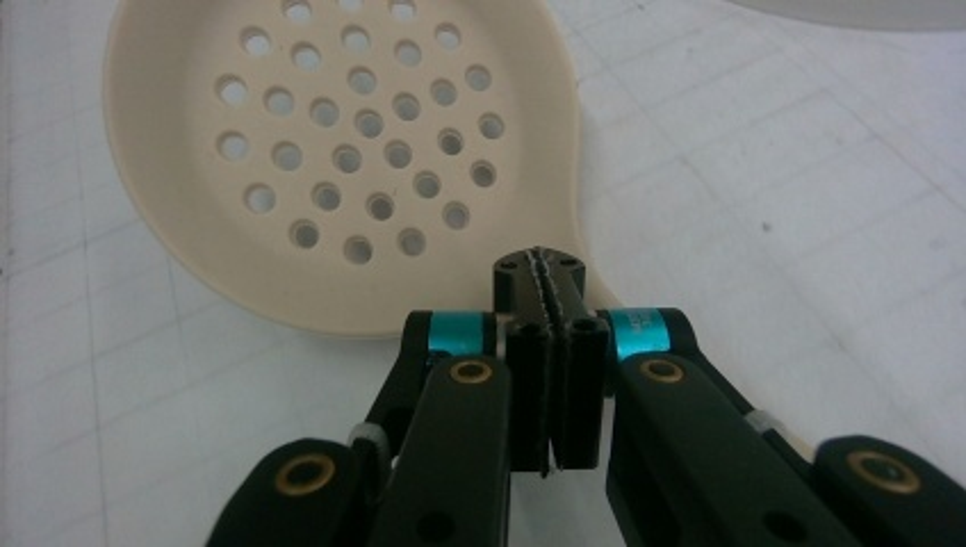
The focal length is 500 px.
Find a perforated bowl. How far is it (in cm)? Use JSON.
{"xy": [342, 131], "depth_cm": 11.3}
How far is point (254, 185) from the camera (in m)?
0.107
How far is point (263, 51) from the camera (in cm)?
11.1
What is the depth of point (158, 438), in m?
0.117
